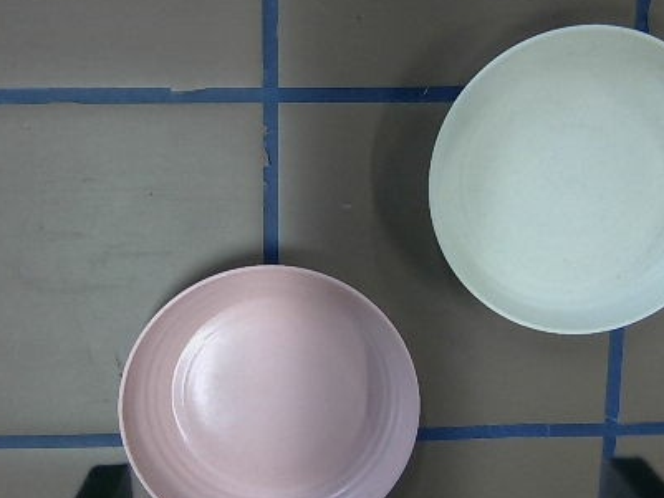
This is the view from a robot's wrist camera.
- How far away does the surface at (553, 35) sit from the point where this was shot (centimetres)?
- 46.9 cm.
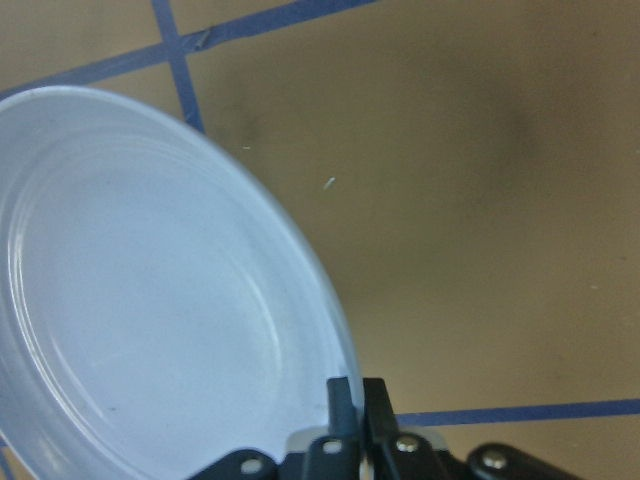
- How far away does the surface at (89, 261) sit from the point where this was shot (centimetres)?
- 18.9 cm.
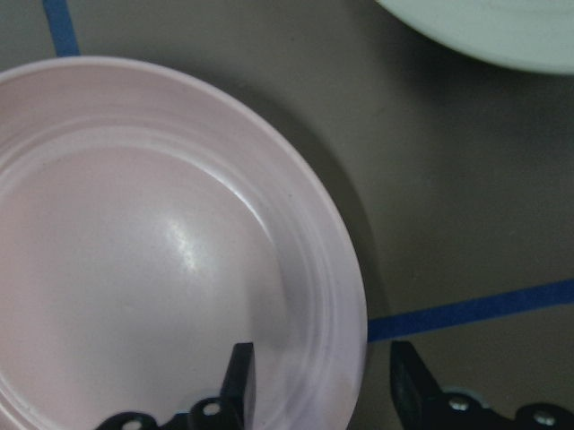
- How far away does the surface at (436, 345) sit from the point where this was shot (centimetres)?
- 18.0 cm.
